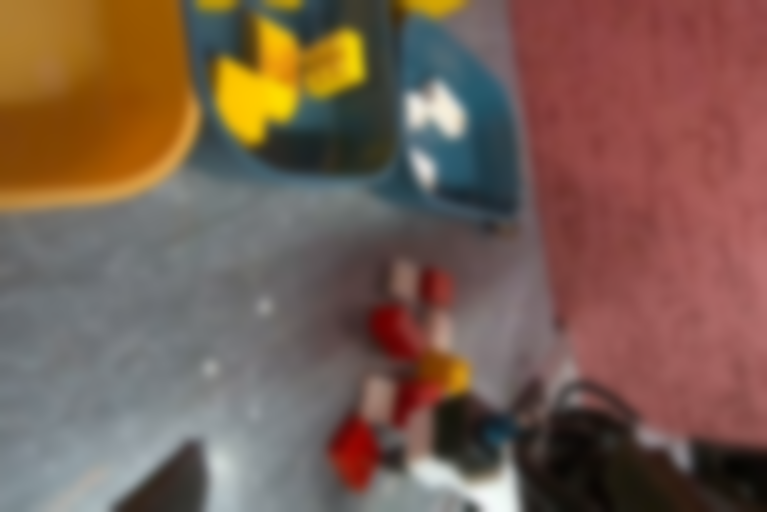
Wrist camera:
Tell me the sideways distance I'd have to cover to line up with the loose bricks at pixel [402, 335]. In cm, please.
left 0.2

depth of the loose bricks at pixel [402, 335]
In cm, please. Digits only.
35.1

